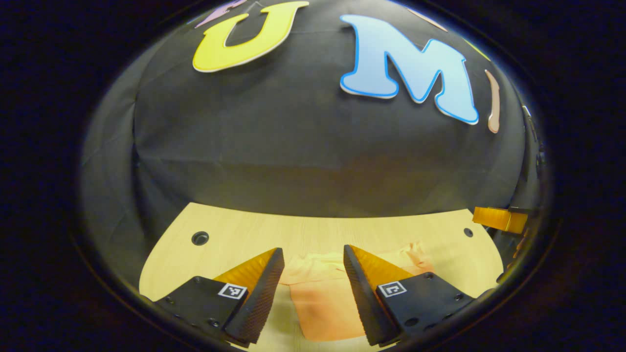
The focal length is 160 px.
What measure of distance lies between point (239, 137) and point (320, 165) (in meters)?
0.209

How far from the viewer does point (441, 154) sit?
1.033ft

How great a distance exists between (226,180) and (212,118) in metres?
0.200

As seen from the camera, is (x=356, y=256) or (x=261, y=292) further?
(x=356, y=256)

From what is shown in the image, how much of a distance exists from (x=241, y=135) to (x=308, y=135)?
159 millimetres

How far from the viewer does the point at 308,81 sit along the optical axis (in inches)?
10.28

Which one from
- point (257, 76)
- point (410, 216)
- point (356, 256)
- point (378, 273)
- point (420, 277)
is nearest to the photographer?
point (420, 277)

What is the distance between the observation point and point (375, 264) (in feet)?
0.337

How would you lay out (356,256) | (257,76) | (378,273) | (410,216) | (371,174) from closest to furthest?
(378,273)
(356,256)
(257,76)
(371,174)
(410,216)

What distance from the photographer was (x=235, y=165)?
0.370 meters

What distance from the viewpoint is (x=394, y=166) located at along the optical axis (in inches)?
13.91

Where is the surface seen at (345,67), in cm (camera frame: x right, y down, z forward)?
(6.6, -26.2, 23.8)

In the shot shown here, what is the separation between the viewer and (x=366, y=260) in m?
0.112

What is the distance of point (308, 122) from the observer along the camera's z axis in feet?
1.017

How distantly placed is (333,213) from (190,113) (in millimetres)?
535

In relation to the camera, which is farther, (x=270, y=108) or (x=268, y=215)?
(x=268, y=215)

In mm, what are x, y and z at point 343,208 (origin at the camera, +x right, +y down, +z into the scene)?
(87, 94, 439)

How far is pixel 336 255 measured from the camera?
0.338 m

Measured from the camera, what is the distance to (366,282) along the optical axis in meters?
0.081

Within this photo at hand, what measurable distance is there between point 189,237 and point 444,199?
85.1 cm

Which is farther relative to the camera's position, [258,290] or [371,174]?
[371,174]

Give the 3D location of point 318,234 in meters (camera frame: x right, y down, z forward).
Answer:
(0.014, 0.170, 0.402)

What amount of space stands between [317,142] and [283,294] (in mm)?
380
